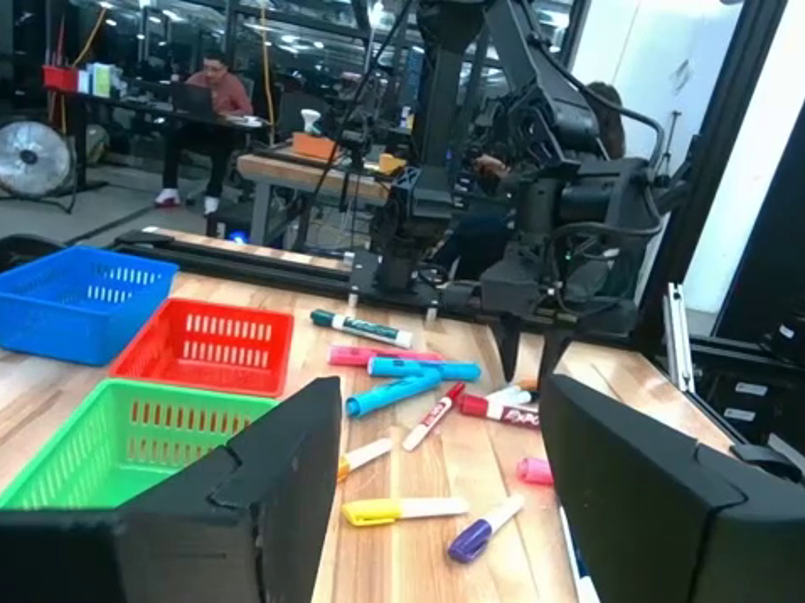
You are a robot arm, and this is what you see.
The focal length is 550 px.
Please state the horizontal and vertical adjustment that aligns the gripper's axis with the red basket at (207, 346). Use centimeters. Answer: Move the gripper 18.4 centimeters left and 14.8 centimeters down.
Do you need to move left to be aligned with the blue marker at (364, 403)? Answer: yes
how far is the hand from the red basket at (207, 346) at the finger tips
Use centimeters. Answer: 43.3 centimeters from the fingertips.
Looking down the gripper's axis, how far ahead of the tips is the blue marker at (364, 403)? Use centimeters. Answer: Estimated 31.8 centimeters.
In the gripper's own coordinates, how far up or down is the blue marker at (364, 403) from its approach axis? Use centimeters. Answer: It's 18.2 centimeters down in the gripper's frame.
